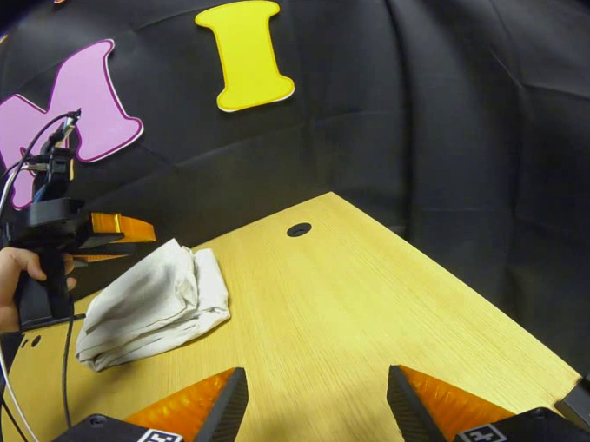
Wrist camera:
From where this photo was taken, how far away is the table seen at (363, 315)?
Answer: 34.3 cm
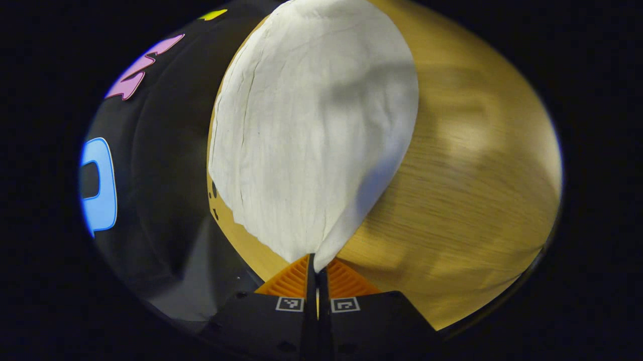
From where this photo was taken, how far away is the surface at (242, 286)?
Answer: 44.5 cm
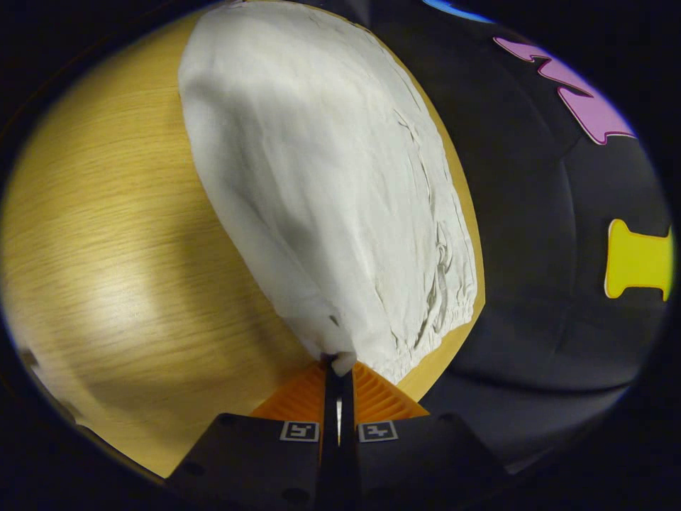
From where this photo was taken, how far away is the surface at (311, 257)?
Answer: 12.7 cm
